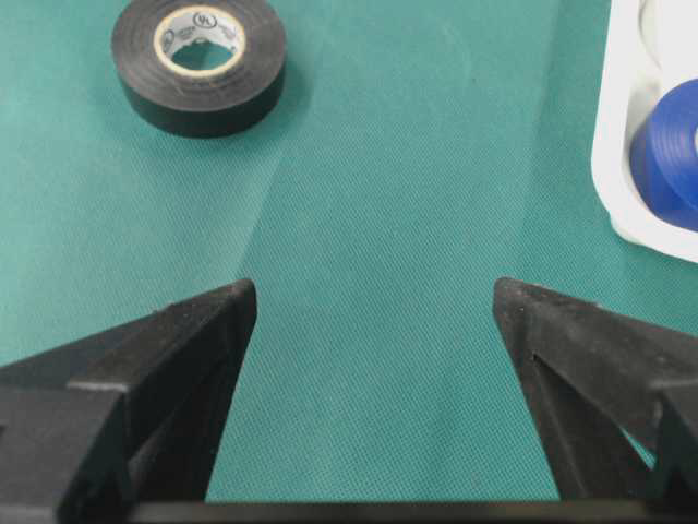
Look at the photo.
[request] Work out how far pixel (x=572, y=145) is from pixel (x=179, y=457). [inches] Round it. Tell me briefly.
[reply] About 10 inches apart.
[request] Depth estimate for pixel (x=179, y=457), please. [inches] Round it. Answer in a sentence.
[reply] It's about 5 inches away.
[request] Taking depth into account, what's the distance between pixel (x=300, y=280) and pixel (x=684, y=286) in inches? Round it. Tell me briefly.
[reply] roughly 6 inches
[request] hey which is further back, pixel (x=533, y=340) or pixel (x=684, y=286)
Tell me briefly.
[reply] pixel (x=684, y=286)
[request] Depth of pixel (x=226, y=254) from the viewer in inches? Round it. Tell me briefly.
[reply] About 11 inches from the camera.
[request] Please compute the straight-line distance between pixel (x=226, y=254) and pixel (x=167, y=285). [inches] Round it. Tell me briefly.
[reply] Roughly 1 inch.
